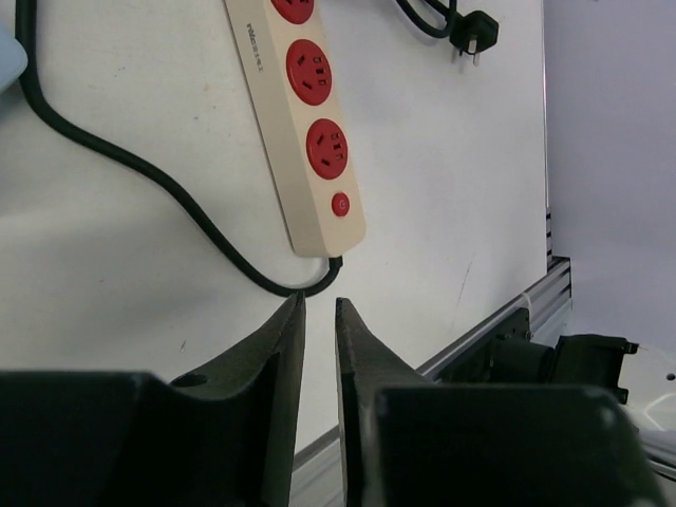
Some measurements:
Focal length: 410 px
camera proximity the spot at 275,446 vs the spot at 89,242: The spot at 275,446.
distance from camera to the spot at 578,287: 68 centimetres.
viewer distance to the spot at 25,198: 18 centimetres.
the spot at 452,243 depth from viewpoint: 42 centimetres.
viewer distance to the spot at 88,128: 19 centimetres.
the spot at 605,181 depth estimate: 61 centimetres.
